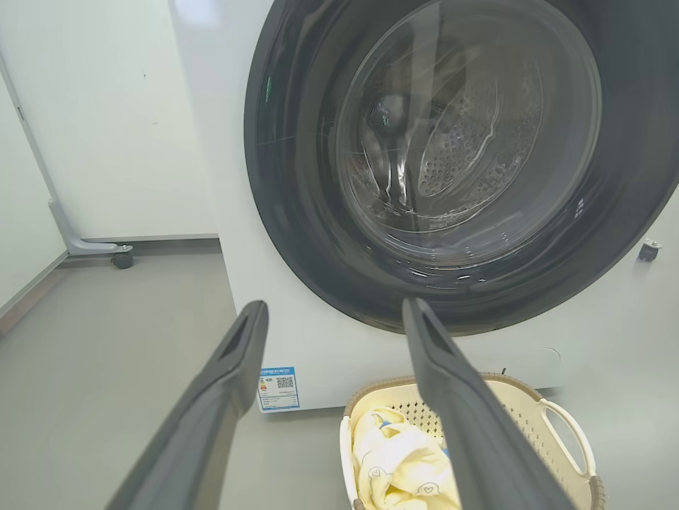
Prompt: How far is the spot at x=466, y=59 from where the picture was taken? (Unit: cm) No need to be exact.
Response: ~39 centimeters

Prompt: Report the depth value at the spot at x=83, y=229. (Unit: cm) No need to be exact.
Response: ~110 centimeters

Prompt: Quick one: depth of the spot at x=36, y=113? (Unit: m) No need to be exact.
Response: ~0.92 meters

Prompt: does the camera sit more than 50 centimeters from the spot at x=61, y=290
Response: yes

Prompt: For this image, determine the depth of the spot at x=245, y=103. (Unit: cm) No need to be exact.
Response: ~35 centimeters

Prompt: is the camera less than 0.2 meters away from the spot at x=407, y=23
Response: no

